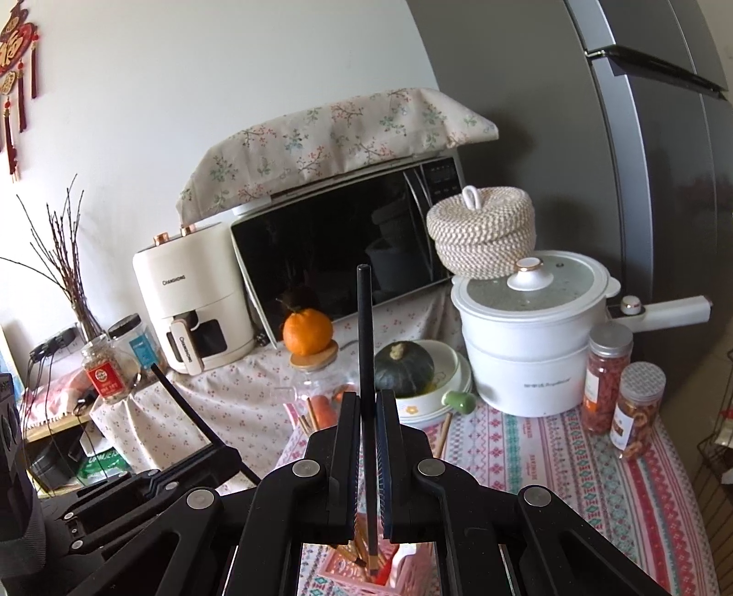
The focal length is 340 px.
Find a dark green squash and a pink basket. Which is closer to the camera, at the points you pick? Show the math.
Dark green squash: pixel (403, 365), depth ≈ 50.3 cm
Pink basket: pixel (416, 572), depth ≈ 23.8 cm
Comparison: 23.8 < 50.3
Closer to the camera: pink basket
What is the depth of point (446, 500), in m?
0.069
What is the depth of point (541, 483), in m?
0.343
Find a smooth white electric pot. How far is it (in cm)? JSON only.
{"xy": [527, 323], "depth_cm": 36.9}
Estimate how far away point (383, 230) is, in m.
0.646
